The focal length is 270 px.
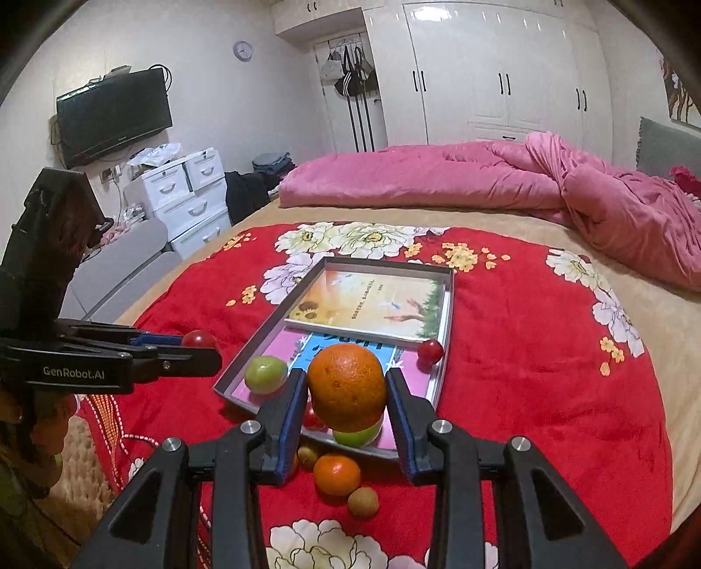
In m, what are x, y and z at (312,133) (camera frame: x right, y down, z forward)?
(-0.443, -2.149, 2.824)

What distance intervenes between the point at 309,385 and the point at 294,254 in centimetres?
46.0

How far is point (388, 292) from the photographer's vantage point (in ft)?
1.317

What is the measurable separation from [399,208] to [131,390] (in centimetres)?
75.4

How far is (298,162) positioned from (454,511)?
10.530 feet

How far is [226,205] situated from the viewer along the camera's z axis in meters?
1.523

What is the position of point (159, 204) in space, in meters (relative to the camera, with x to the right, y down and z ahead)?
(-1.006, -0.545, 1.103)

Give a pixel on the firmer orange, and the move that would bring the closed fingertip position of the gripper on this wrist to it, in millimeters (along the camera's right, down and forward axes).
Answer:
[346,385], offset (-2, -5, -25)

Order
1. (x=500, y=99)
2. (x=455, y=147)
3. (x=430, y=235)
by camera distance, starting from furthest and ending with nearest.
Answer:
(x=500, y=99) > (x=455, y=147) > (x=430, y=235)

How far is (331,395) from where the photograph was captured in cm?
10.5

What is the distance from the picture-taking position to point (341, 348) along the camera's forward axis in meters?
0.118

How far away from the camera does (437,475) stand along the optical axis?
0.065 metres

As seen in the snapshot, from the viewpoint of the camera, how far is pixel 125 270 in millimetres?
935

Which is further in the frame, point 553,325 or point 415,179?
point 415,179

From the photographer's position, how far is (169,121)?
45.17 inches

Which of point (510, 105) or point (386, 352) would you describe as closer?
point (386, 352)

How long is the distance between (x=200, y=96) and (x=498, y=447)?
2.485m

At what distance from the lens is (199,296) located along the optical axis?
1.553 ft
